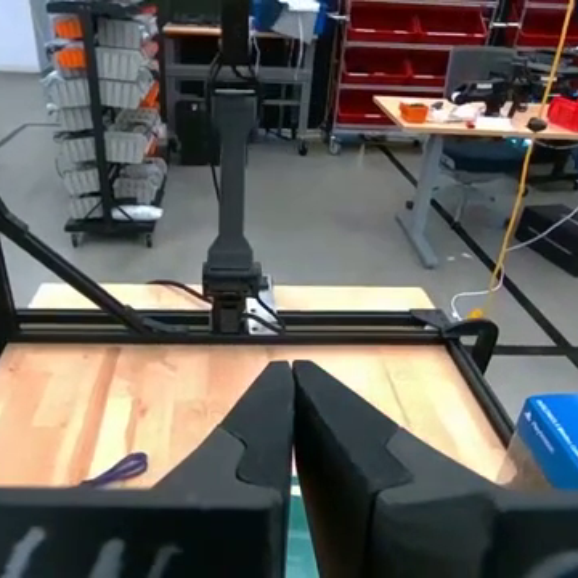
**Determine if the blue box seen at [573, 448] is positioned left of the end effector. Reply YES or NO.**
NO.

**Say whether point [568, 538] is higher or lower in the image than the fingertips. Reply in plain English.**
In the image, point [568, 538] appears lower than the fingertips.

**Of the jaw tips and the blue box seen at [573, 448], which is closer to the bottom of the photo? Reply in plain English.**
The blue box seen at [573, 448] is closer to the bottom edge than the jaw tips.

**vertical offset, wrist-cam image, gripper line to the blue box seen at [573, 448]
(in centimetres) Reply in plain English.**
About 22.2 cm down.

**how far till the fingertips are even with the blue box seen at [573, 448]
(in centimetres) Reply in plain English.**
Around 26.8 cm forward.

